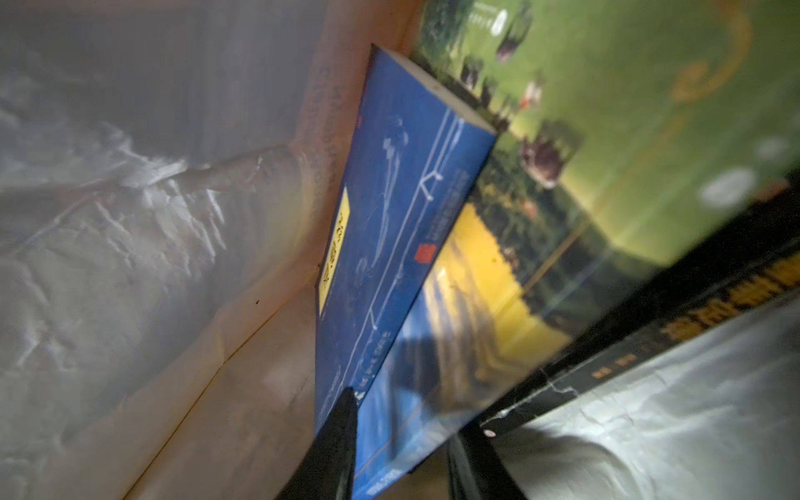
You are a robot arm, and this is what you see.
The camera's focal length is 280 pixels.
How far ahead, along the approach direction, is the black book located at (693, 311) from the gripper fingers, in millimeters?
Around 11 millimeters to go.
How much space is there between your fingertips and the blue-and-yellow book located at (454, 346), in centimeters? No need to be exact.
Roughly 4 centimeters.
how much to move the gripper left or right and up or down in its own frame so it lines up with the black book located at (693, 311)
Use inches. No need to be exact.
It's 4 inches right and 1 inch up in the gripper's frame.
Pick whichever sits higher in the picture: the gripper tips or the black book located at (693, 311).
In the picture, the black book located at (693, 311) appears higher than the gripper tips.
